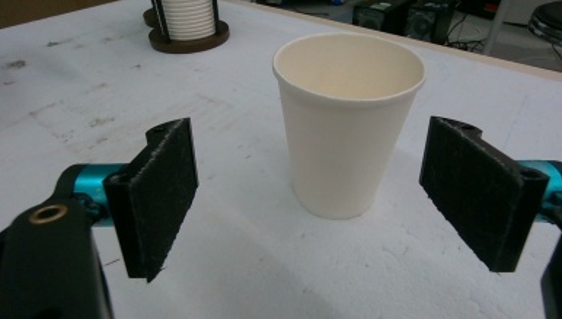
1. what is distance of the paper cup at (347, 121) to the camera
0.139 m
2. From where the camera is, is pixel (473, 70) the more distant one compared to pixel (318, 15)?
No
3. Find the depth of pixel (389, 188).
0.211 m
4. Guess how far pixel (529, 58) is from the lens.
1.777 m
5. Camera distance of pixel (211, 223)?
0.195 m
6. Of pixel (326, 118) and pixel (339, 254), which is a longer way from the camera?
Pixel (339, 254)
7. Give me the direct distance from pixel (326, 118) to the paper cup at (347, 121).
0.009 m
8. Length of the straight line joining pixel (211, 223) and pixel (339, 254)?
0.078 m
